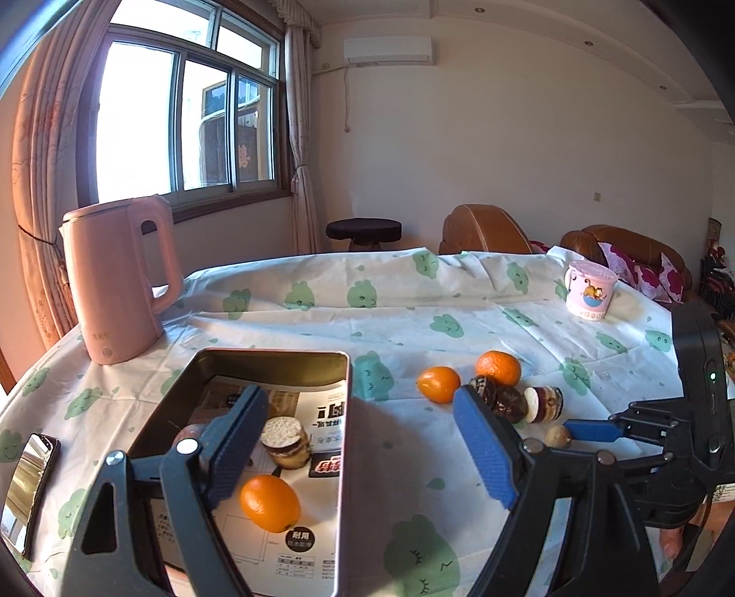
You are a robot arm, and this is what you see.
(1) Depth to pixel [166, 380], please. Give it in meters.
Solution: Its depth is about 0.26m.
(2) Tell me how far it is between pixel [338, 91] and pixel [582, 250]. Give it in meters.
Solution: Somewhere around 2.62m.
(3) I want to know how far pixel [466, 162] is from the camera. Give it in meters.
Solution: I'd say 2.10m.
(4) Check: pixel [326, 244] nearer than 4m to camera? Reply YES or NO.
Solution: YES.
(5) Measure how far pixel [468, 116] and pixel [326, 244] are from each other. Give it in meters.
Solution: About 1.80m.
(6) Roughly how far is pixel [166, 380] from pixel [466, 162] in the actual scene, in meters?
Solution: Roughly 2.60m in a straight line.
(7) How far does pixel [427, 212] lie from the point of view of this shot, in meters?
Solution: Depth: 2.38m.
